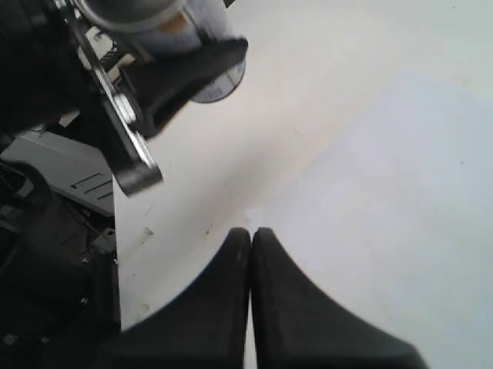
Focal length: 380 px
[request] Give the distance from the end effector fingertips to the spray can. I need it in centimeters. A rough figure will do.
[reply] 13
